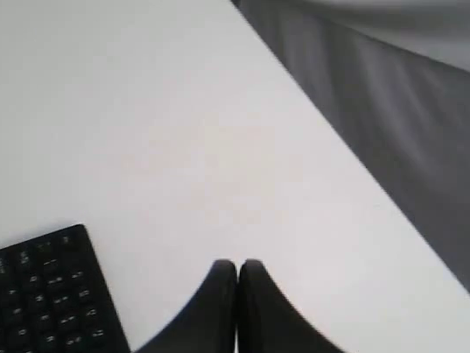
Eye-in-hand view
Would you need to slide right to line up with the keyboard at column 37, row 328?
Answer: No.
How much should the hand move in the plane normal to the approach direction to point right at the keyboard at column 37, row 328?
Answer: Left by 0.163 meters; down by 0.161 meters.
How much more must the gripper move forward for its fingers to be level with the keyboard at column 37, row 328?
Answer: 0.203 meters.
